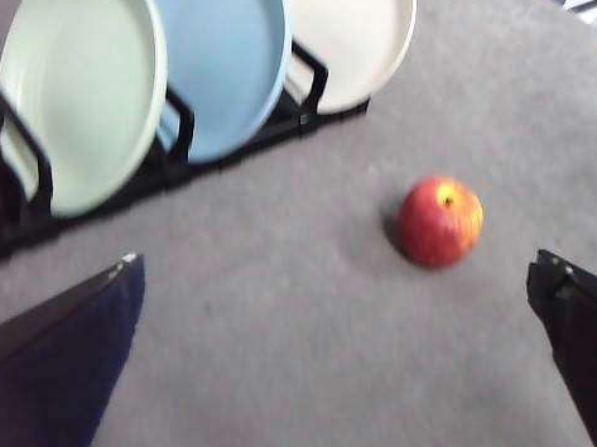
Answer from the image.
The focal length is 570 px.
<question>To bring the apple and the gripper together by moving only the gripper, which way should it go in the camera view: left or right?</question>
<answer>right</answer>
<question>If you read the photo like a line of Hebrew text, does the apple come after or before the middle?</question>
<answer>before</answer>
